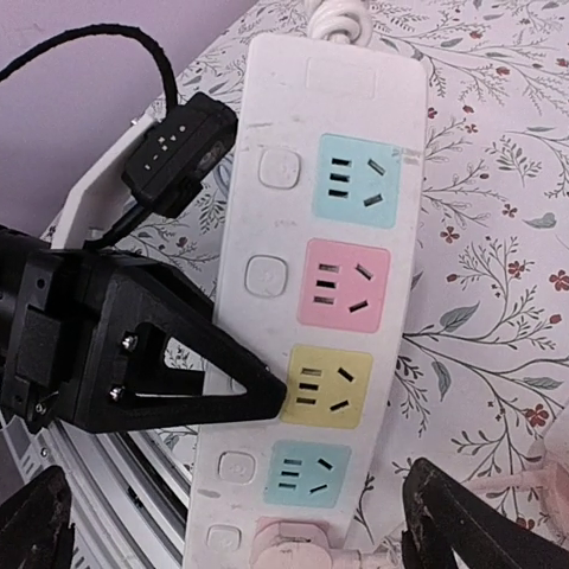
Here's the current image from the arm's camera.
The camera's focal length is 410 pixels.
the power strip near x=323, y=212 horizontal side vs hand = right
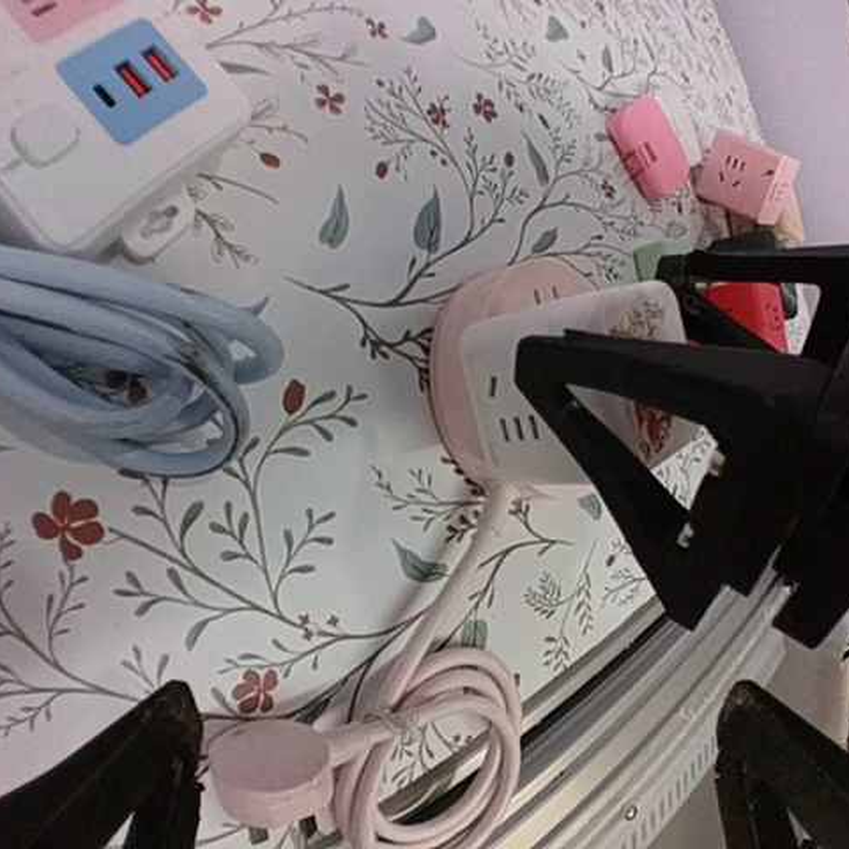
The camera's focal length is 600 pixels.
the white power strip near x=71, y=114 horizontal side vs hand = left
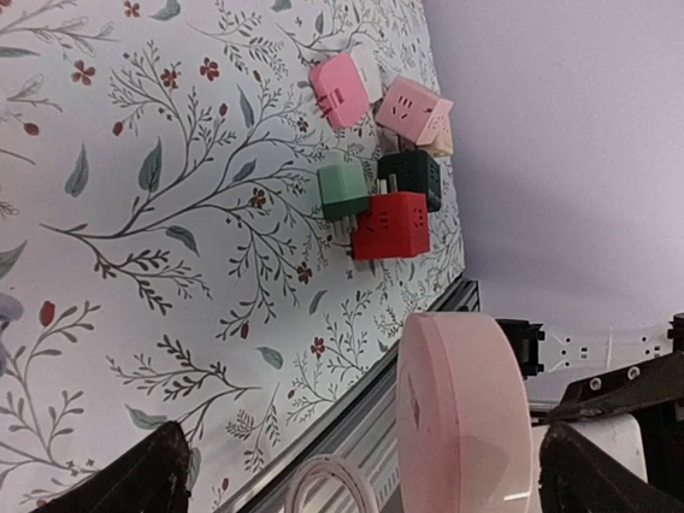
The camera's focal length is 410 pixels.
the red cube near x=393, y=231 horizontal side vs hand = right
